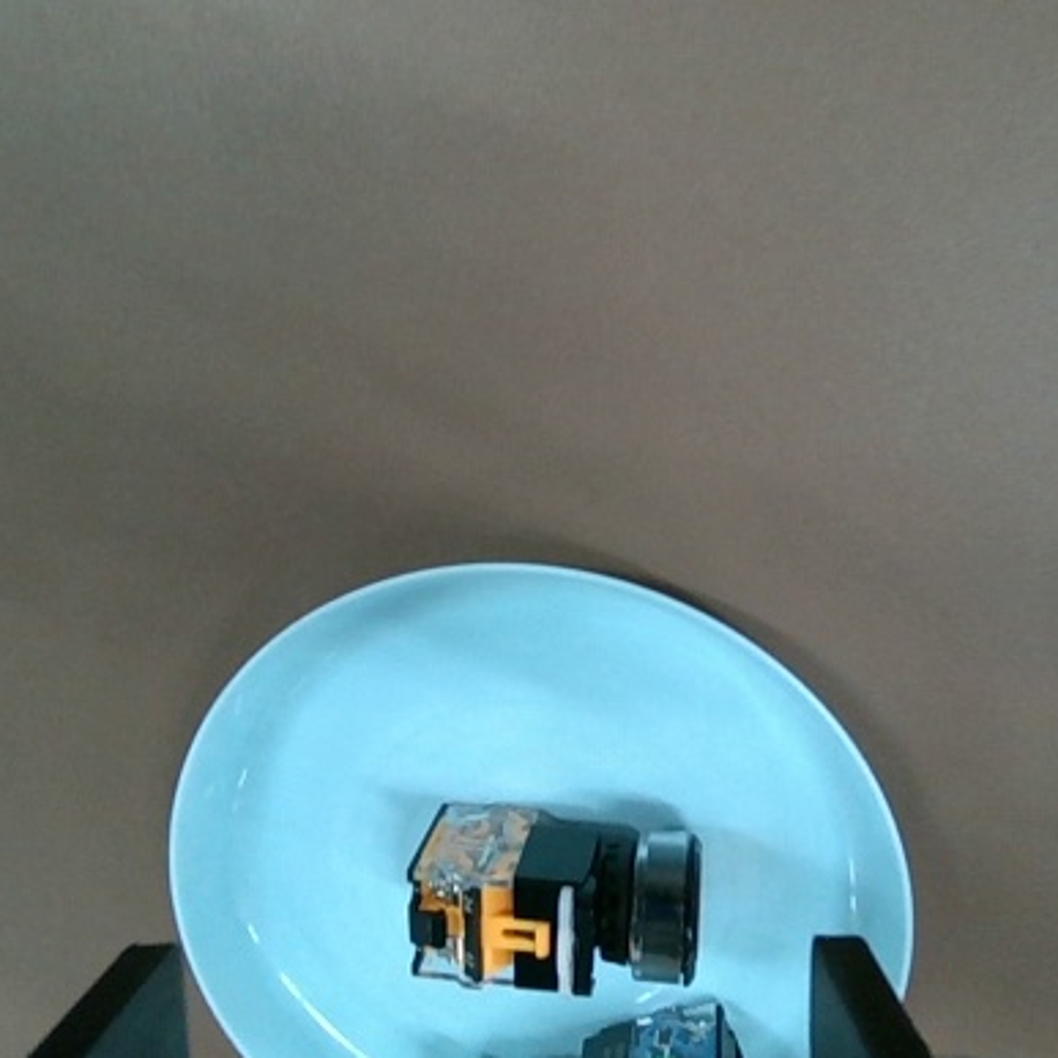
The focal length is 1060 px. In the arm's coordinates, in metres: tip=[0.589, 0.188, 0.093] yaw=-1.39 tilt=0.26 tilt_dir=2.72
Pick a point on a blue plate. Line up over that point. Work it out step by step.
Blue plate: pixel (567, 690)
Going straight down, the gripper lands at: (590, 693)
Gap right in the image ≈ -0.006 m
Gap up in the image ≈ 0.000 m
Image right, in the arm's axes = (cos(yaw), sin(yaw)) = (cos(-1.39), sin(-1.39)) = (0.180, -0.984)
Image up, in the arm's axes = (-sin(yaw), cos(yaw)) = (0.984, 0.180)
Move = gap right × image right + gap up × image up = -0.006 × (0.180, -0.984) + 0.000 × (0.984, 0.180) = (-0.001, 0.006) m
Target = tip + move = (0.589, 0.188) + (-0.001, 0.006) = (0.588, 0.194) m
Length of the move = √((-0.001)² + 0.006²) = 0.006 m
Lined up before moving (within 0.02 m)? 0.006 < 0.02, so yes
